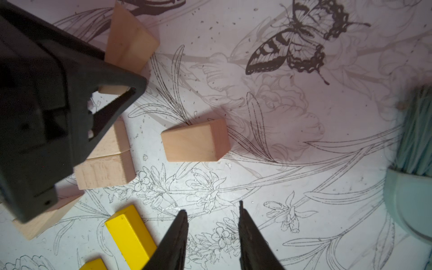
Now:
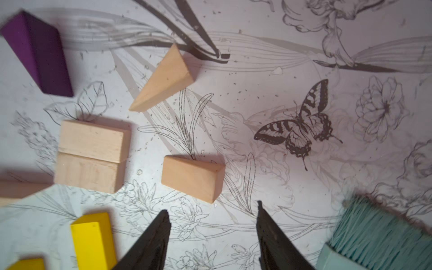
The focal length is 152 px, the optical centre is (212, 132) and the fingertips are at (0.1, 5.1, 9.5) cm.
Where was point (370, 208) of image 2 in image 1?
out of view
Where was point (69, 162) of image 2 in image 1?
[83, 167]
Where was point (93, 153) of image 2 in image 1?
[96, 152]
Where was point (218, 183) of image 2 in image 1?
[220, 138]
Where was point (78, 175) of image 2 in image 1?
[94, 177]
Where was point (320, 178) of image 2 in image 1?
[351, 87]
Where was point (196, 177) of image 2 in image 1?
[193, 140]
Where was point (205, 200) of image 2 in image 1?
[211, 160]
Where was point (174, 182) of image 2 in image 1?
[177, 154]
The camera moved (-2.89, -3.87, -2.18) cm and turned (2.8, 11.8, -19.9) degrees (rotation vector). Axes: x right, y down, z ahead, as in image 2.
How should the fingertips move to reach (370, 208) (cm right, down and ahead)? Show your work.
In image 1: out of view, so can't triangulate
Estimated depth ≈ 15.6 cm
Right of the camera ≈ 16.3 cm
Down from the camera ≈ 7.3 cm
Offset = (right, down, depth) - fingertips = (16.3, 7.3, 15.6) - (0.1, 5.1, 9.5) = (16.2, 2.2, 6.1) cm
Would closing now pinch that exact spot? no
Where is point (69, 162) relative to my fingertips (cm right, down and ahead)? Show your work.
In image 1: (83, 167)
Lens distortion: small
With the camera's turn undone = (83, 167) rotated by (-2.8, -11.8, 19.9) degrees = (8, 120)
Disparity in x = 8 - 69 = -61 px
Pixels from centre = 8 - 212 = -204 px
Depth = (focal length × move right - pixels from centre × move ahead) / disparity = (152 × (-2.89) - (-204) × (-2.18)) / (-61) = (-439.28 - 444.72) / (-61) = -884 / (-61) = 14.5 cm
Right of the camera ≈ -13.6 cm
Down from the camera ≈ 2.7 cm
Offset = (right, down, depth) - fingertips = (-13.6, 2.7, 14.5) - (0.1, 5.1, 9.5) = (-13.7, -2.4, 5.0) cm
Would closing now pinch that exact spot? no
